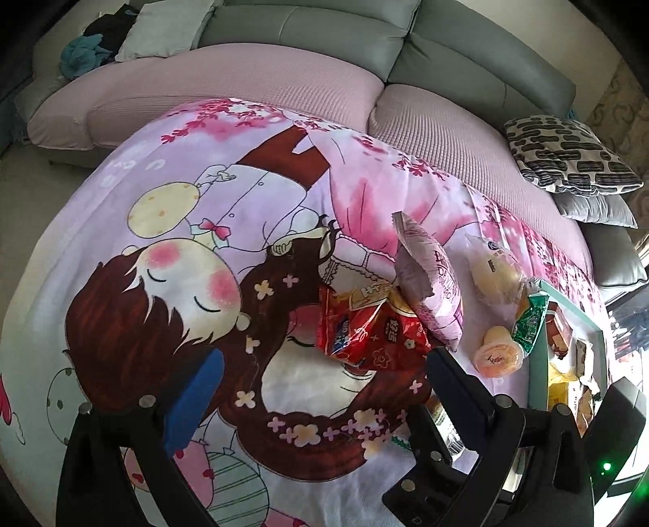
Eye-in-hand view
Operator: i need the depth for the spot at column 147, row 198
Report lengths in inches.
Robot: Maybe 6.8 inches.
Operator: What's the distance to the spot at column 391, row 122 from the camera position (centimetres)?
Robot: I'd estimate 39.6 centimetres.
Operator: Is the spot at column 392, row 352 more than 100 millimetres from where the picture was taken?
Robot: Yes
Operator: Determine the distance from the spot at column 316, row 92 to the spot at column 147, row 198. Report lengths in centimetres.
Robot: Best guess: 37.9 centimetres.
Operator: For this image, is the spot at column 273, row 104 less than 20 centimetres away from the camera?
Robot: No
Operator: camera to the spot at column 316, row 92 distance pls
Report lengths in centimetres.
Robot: Estimated at 37.8 centimetres.
